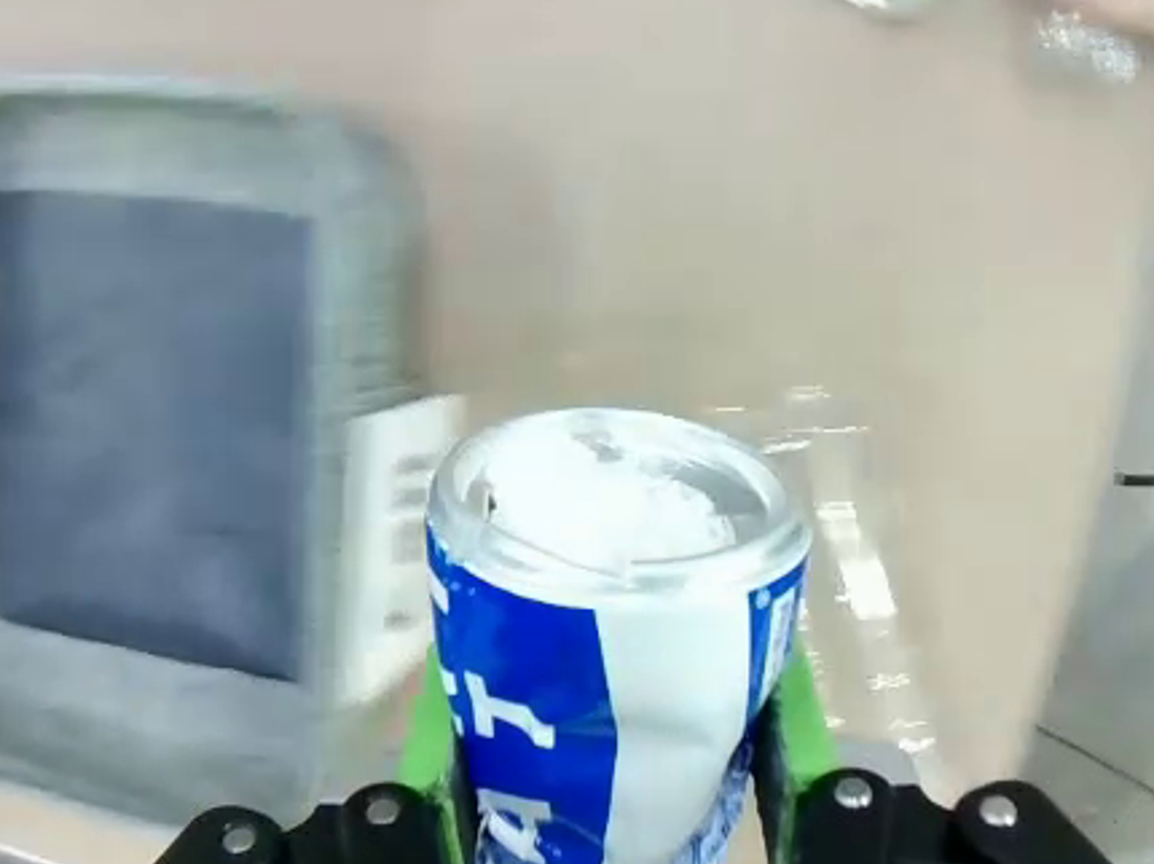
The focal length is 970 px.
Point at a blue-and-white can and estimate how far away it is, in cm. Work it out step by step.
Position in the image: (618, 554)
Edges: (452, 704), (760, 704)
Size in the image = 760 - 452 = 308 px
True size: about 4.0 cm
Distance = focal length * true size / size in the image = 970 * 4.0 / 308 = 12.6 cm
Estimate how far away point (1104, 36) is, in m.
0.34
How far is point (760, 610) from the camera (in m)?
0.12
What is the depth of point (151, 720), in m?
0.40
